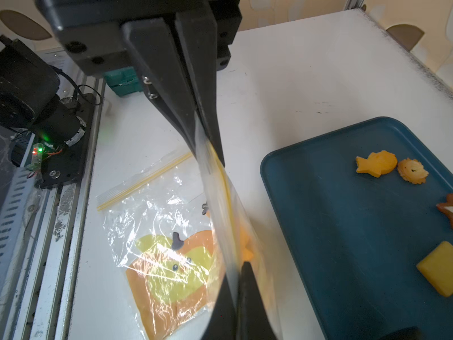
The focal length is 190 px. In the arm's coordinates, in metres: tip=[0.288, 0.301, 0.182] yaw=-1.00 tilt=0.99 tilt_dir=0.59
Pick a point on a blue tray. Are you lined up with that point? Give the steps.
Blue tray: at (362, 225)
Where the gripper would land, going straight down: (239, 282)
Offset right in the picture: about 0.169 m
Offset up in the picture: about 0.065 m
Picture right, in the arm's axes = (cos(yaw), sin(yaw)) = (cos(-1.00), sin(-1.00)) = (0.540, -0.841)
Picture up, in the arm's axes = (-sin(yaw), cos(yaw)) = (0.841, 0.540)
Move = offset right * picture right + offset up * picture up = 0.169 * (0.540, -0.841) + 0.065 * (0.841, 0.540) = (0.146, -0.107) m
New position = tip + move = (0.288, 0.301) + (0.146, -0.107) = (0.434, 0.194) m
Length of the move = sqrt(0.146^2 + (-0.107)^2) = 0.181 m
Lined up (within 0.02 m)? 0.181 >= 0.02, so no
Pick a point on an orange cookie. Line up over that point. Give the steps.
Orange cookie: at (411, 170)
Where the gripper would land, going straight down: (239, 282)
Offset right in the picture: about 0.261 m
Offset up in the picture: about 0.140 m
Picture right, in the arm's axes = (cos(yaw), sin(yaw)) = (cos(-1.00), sin(-1.00)) = (0.540, -0.841)
Picture up, in the arm's axes = (-sin(yaw), cos(yaw)) = (0.841, 0.540)
Move = offset right * picture right + offset up * picture up = 0.261 * (0.540, -0.841) + 0.140 * (0.841, 0.540) = (0.259, -0.144) m
New position = tip + move = (0.288, 0.301) + (0.259, -0.144) = (0.547, 0.157) m
Length of the move = sqrt(0.259^2 + (-0.144)^2) = 0.296 m
Lined up before moving (within 0.02 m)? 0.296 >= 0.02, so no
